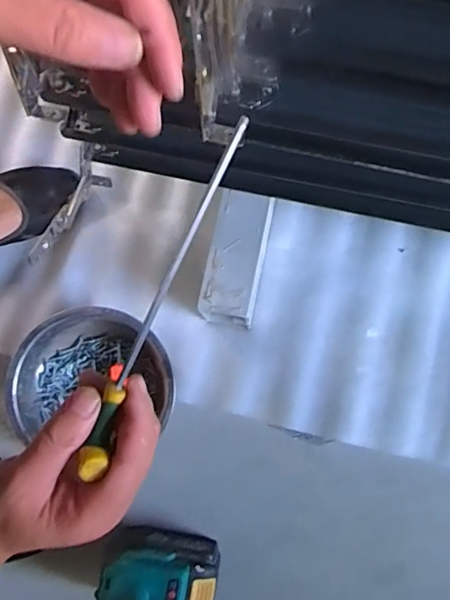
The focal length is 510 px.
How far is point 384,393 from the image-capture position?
1.965 feet

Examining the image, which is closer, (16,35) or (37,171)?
(16,35)

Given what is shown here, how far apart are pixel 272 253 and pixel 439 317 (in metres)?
0.228

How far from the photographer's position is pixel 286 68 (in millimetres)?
329

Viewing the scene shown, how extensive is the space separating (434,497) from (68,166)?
0.617 meters

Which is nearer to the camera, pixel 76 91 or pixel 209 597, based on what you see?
pixel 76 91

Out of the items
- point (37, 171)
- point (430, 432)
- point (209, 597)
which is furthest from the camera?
point (37, 171)

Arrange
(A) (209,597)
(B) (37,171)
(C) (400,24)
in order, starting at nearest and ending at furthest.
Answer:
(C) (400,24) → (A) (209,597) → (B) (37,171)

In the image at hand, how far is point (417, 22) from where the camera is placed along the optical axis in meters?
0.282

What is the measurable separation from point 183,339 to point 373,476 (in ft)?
0.924

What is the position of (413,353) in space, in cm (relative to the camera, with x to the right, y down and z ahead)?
(23.9, 6.6, 61.6)

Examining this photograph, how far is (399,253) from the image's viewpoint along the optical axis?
0.639m

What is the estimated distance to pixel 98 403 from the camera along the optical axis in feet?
0.955

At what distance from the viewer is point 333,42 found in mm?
306

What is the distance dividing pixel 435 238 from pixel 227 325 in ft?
0.963

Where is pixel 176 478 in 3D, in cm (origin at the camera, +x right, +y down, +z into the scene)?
(-5.2, 20.7, 60.7)

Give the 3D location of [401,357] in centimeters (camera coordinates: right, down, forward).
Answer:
(22.3, 7.1, 61.6)

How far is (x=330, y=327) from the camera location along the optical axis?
2.032 feet

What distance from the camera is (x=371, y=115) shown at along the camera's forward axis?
34.7cm

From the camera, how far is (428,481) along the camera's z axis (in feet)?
1.914

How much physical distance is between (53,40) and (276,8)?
0.147 metres

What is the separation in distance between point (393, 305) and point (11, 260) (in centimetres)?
48.5

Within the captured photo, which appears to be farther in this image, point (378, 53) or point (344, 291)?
point (344, 291)
